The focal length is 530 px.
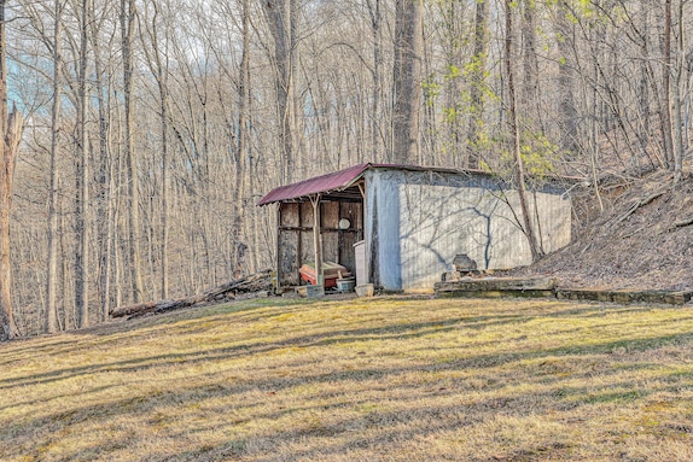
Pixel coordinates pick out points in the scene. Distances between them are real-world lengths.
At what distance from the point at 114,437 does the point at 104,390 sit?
4.96 ft

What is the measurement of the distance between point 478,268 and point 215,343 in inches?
258

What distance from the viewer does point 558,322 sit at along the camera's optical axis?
18.7 feet

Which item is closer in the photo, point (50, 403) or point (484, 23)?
point (50, 403)

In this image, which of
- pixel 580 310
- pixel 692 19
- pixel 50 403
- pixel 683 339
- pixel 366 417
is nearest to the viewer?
pixel 366 417

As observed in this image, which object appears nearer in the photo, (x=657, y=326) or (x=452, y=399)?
(x=452, y=399)

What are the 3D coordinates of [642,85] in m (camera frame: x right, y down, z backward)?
(7.90, -3.89, -13.92)

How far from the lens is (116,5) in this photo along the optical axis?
61.7 ft

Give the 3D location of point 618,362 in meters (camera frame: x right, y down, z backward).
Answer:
(2.04, 0.98, -3.91)

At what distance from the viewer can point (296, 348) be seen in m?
6.02

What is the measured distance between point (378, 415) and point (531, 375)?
1.25 m

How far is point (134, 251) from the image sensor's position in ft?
56.8

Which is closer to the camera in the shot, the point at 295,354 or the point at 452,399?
the point at 452,399

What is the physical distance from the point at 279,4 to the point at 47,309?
11407 millimetres

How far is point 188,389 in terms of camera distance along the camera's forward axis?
4851 millimetres

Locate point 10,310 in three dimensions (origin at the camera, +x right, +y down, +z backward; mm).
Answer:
(-8028, 1903, -12787)

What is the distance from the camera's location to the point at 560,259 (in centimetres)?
1013

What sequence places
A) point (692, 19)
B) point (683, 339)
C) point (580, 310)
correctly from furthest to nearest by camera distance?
1. point (692, 19)
2. point (580, 310)
3. point (683, 339)

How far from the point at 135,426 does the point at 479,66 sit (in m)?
8.20

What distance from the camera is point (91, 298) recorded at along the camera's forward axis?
28825 mm

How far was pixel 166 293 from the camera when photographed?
64.0 feet

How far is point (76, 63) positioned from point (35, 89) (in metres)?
2.62

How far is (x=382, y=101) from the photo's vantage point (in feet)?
65.0
